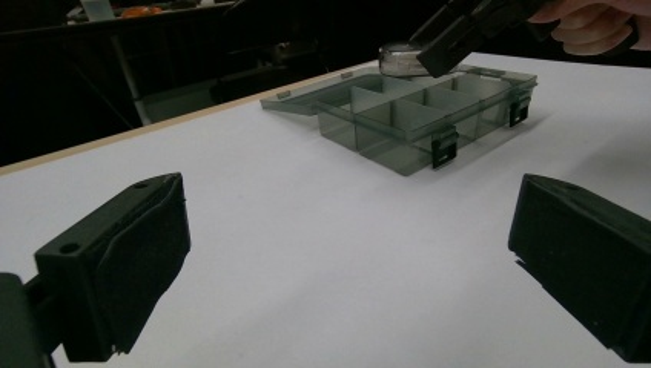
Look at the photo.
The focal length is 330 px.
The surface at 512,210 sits 23.3 cm from the camera.
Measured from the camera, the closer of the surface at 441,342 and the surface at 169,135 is the surface at 441,342.
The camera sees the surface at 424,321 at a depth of 16.6 cm.
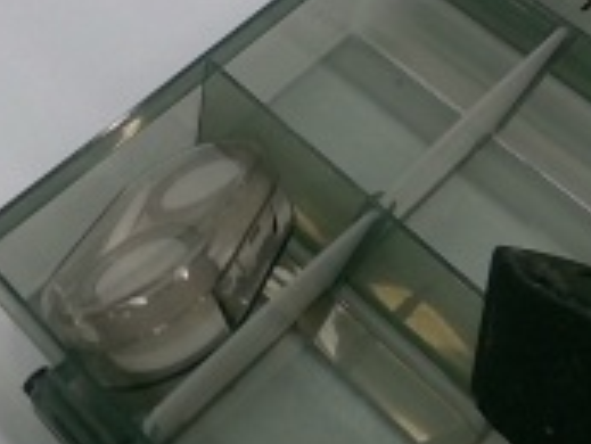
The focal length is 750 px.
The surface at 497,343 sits 9.8 cm from the camera.
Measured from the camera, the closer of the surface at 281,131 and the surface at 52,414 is the surface at 52,414.
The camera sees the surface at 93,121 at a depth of 19.5 cm.
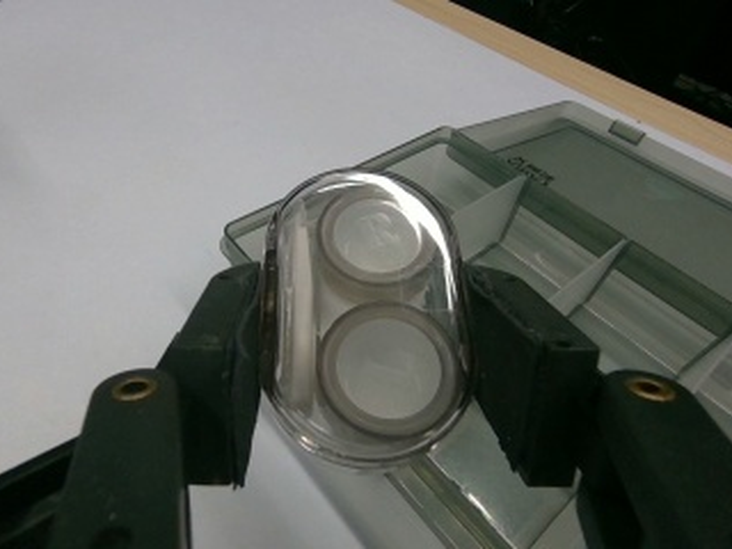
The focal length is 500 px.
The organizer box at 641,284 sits 21.3 cm from the camera.
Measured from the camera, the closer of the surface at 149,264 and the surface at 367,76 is the surface at 149,264.
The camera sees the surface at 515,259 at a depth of 24.9 cm.
